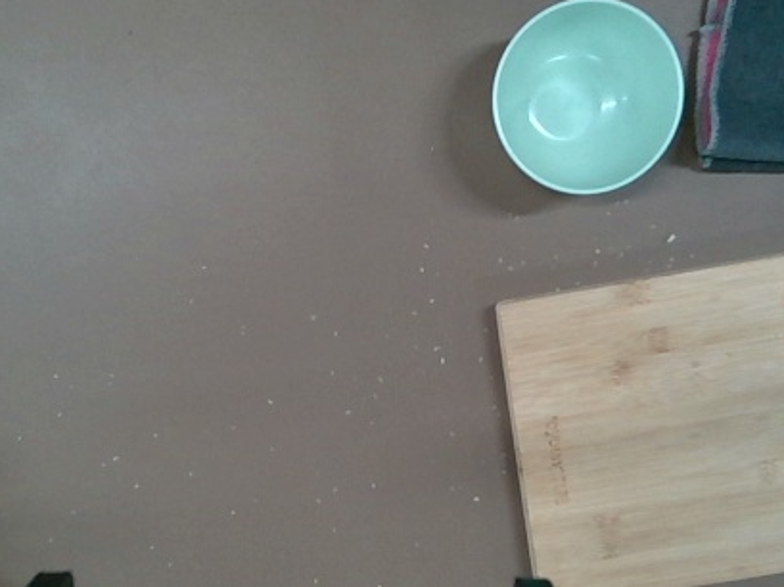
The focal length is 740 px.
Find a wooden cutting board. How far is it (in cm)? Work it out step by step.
Location: (683, 457)
Edge pixels: (724, 267), (772, 572)
Apparent size = √((772 − 724)² + (572 − 267)²) = 309 px
Real size ≈ 23.5 cm
Depth = focal length × real size / apparent size = 740 × 23.5 / 309 = 56.3 cm
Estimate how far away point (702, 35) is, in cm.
50.0
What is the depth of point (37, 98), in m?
0.52
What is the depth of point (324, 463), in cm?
56.1
